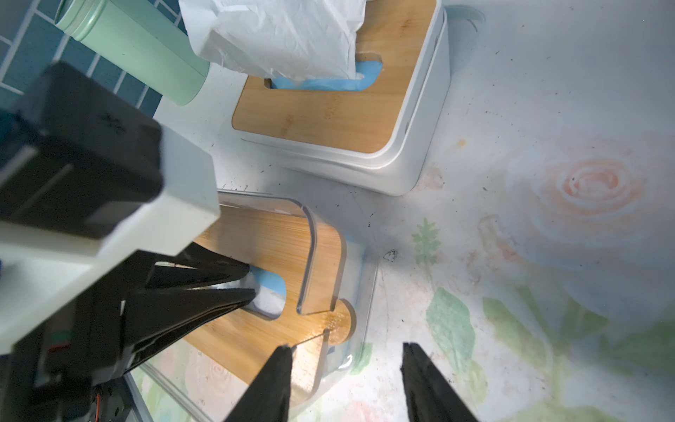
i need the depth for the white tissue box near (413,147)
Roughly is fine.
176mm
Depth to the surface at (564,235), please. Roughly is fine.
158mm
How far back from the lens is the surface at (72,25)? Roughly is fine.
306mm
